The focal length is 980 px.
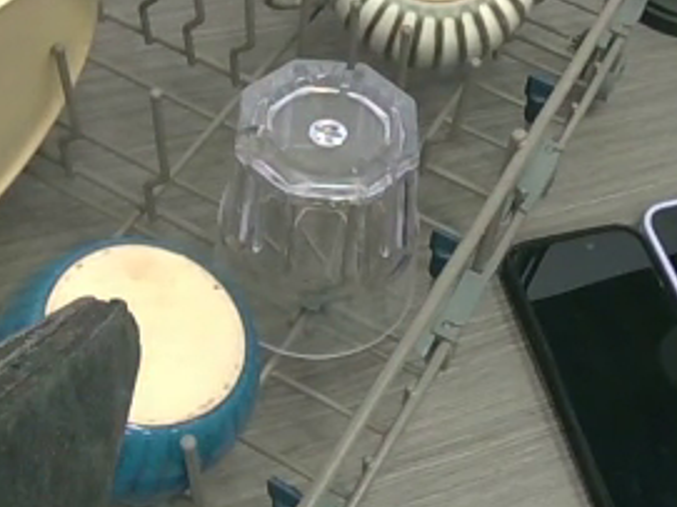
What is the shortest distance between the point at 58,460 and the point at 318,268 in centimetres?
23.5

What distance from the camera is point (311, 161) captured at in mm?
332

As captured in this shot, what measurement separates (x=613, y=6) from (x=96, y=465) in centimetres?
26.6

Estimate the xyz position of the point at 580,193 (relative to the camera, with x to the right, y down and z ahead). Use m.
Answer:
(0.124, -0.031, 0.492)

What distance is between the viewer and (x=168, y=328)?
12.19 inches

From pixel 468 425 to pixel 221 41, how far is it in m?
0.245

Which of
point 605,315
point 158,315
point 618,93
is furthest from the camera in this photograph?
point 618,93

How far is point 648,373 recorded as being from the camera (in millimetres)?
427

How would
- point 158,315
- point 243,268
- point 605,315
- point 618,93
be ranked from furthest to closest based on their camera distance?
point 618,93 → point 605,315 → point 243,268 → point 158,315

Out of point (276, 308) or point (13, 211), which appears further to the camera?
point (13, 211)

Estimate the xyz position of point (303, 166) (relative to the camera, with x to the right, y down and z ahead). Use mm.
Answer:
(-11, -29, 330)

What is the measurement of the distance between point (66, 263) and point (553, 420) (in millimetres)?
220

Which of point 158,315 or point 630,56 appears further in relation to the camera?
point 630,56

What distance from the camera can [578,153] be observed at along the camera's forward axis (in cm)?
50.6

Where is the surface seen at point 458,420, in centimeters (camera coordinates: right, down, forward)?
(5.2, 7.1, 42.1)

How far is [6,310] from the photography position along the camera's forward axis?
0.990 ft

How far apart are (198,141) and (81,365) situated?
14.01 inches

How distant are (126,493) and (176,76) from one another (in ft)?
0.863

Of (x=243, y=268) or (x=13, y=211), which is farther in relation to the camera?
(x=13, y=211)

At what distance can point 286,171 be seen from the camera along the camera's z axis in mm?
328

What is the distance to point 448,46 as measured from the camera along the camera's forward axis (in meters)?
0.417

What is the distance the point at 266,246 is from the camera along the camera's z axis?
1.152 feet

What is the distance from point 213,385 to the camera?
12.00 inches
